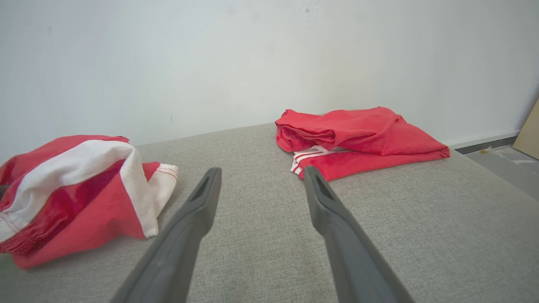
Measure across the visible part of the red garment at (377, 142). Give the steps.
Actual size ≈ 21.5 cm
Edges: (279, 145), (437, 141)
Size in pixels = √((437 - 279)² + (145 - 141)²) = 158 px
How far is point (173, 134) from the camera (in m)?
0.559
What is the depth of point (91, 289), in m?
0.163
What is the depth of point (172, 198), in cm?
24.3
